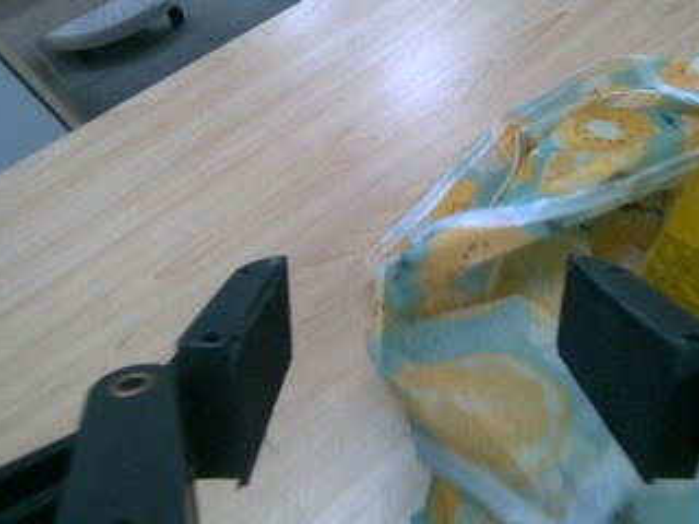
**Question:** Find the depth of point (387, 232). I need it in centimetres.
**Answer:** 25.5

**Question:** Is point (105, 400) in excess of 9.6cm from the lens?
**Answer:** No.

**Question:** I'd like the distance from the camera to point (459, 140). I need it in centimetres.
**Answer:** 28.0

